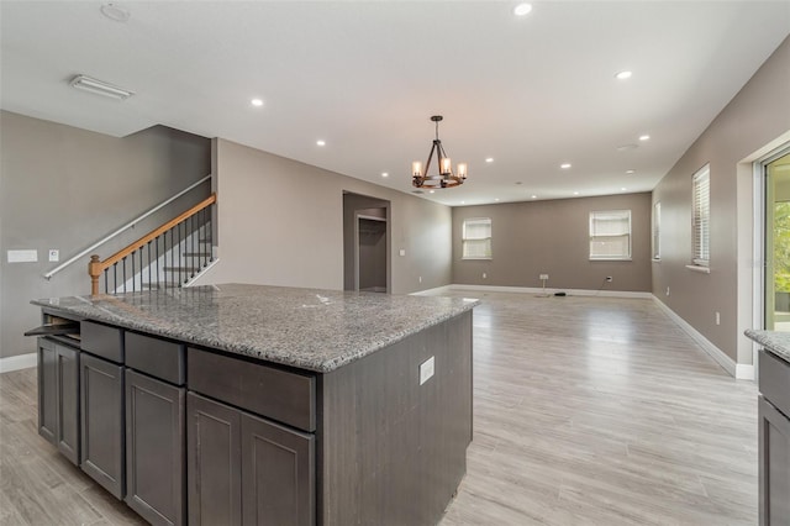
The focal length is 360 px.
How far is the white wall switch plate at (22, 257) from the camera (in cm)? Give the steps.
Edge pixels: (7, 256), (37, 255)
Physical span ≈ 33.3 cm
Apparent span = sqrt((37 - 7)^2 + (256 - 255)^2) = 30 px
Depth = focal length * physical span / apparent span = 360 * 33.3 / 30 = 399.6 cm
